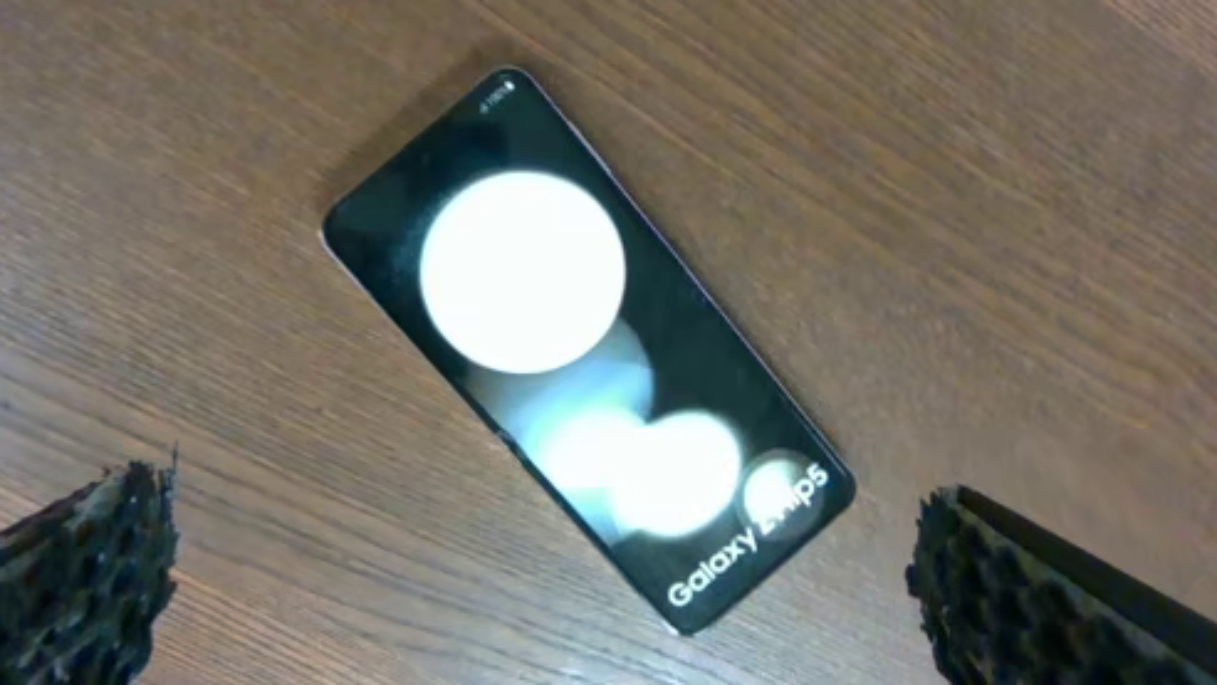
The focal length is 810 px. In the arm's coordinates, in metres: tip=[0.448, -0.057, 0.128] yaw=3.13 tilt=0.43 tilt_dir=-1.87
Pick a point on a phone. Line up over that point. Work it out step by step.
Phone: pixel (500, 248)
Where the gripper would land: (496, 340)
Offset right in the image: about 0.001 m
Offset up in the image: about 0.025 m
Image right, in the arm's axes = (cos(yaw), sin(yaw)) = (cos(3.13), sin(3.13)) = (-1.000, 0.012)
Image up, in the arm's axes = (-sin(yaw), cos(yaw)) = (-0.012, -1.000)
Move = offset right * image right + offset up * image up = 0.001 * (-1.000, 0.012) + 0.025 * (-0.012, -1.000) = (-0.001, -0.025) m
Goal = tip + move = (0.448, -0.057) + (-0.001, -0.025) = (0.447, -0.082) m
Distance to move = sqrt((-0.001)^2 + (-0.025)^2) = 0.025 m
Lined up before moving (within 0.02 m)? 0.025 >= 0.02, so no
